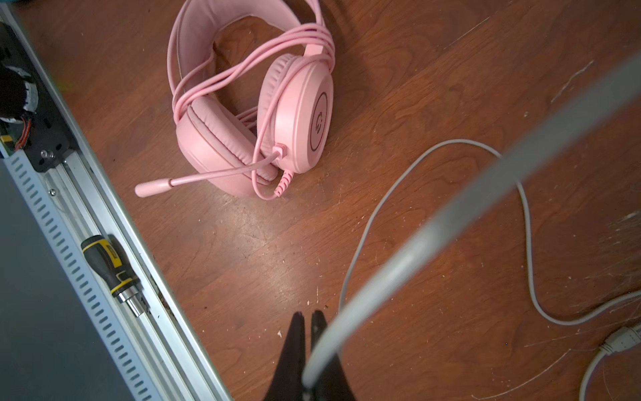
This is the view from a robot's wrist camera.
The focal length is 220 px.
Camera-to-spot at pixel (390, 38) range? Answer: 0.256 metres.
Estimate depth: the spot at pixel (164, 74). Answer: 0.297 metres.
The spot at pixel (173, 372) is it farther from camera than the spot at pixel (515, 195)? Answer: Yes.
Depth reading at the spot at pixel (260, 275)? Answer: 0.292 metres.
